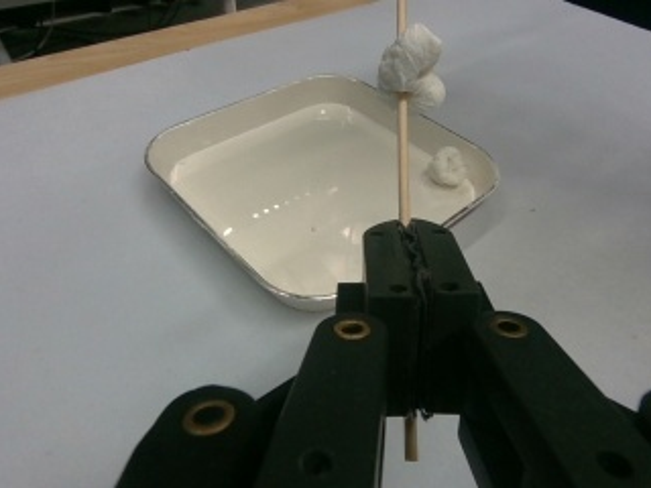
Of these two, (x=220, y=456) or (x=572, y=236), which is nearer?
(x=220, y=456)

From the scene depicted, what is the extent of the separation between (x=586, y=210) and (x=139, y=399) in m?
0.24

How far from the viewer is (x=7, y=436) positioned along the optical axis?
0.522 feet

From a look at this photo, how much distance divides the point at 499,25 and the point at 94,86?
36.5cm

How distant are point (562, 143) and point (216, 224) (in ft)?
0.76

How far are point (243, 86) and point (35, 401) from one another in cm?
23.7

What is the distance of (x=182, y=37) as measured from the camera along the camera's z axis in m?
0.42

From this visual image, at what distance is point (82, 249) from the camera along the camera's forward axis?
21.7 cm

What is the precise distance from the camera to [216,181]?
248mm

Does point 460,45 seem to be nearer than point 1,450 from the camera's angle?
No

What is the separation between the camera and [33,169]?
257mm

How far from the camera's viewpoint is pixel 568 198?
0.814 feet

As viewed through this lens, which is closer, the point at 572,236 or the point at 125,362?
the point at 125,362

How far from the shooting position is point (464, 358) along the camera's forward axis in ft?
0.25

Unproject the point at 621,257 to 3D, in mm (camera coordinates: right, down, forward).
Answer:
(154, 7, 217)

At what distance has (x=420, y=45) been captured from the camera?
141mm

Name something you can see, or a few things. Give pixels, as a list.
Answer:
- thin wooden skewer [401,153]

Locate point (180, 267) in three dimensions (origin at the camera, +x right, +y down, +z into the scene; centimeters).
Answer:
(-6.7, 1.1, 21.0)
